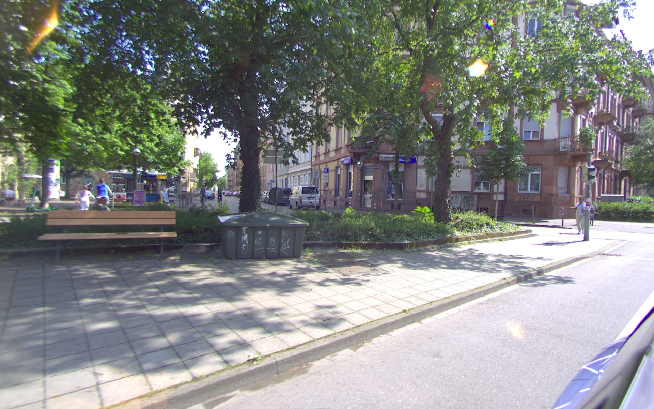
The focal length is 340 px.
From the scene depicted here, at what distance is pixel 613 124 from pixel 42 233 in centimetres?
4070

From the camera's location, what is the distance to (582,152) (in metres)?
23.4

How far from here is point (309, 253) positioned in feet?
24.5

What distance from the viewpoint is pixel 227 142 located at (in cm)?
1087

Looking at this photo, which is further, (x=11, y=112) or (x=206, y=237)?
(x=11, y=112)

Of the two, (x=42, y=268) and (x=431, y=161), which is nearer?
(x=42, y=268)

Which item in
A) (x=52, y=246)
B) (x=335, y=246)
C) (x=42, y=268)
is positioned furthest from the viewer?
(x=335, y=246)

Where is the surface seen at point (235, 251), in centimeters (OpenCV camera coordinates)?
(-165, 94, 645)

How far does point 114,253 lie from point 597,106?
116 feet

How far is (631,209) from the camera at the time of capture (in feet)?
81.7

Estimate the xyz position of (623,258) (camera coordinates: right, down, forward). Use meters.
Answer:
(8.38, 1.56, 9.43)

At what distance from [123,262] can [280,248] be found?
2.79 m

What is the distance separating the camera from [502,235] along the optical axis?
11.8m

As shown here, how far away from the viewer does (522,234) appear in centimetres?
1264

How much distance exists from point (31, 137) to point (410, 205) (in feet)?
74.5

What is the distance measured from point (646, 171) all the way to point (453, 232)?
35.3 metres

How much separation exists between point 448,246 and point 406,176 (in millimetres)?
17728

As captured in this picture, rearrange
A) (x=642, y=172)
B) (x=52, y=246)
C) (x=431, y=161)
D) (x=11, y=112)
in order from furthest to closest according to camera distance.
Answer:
(x=642, y=172) > (x=431, y=161) > (x=11, y=112) > (x=52, y=246)

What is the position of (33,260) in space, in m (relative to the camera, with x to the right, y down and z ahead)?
(-4.92, 0.98, 5.75)

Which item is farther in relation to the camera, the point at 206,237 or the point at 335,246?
the point at 335,246

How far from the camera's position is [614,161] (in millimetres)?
28329

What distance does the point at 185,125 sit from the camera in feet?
30.3

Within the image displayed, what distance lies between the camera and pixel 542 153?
79.6ft
